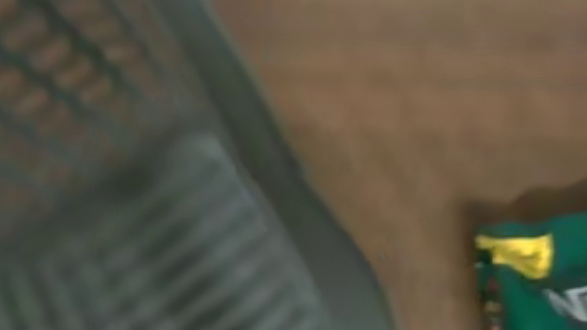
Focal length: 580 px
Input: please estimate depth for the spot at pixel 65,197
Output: about 47.5cm
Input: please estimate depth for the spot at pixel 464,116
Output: about 45.1cm
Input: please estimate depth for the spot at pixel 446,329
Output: about 41.0cm
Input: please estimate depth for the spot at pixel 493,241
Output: about 38.5cm
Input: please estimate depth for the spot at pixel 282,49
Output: about 50.1cm
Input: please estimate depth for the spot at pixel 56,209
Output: about 47.4cm
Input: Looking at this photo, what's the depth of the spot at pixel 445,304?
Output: about 41.5cm
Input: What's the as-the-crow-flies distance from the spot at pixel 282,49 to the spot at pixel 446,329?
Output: about 26.5cm
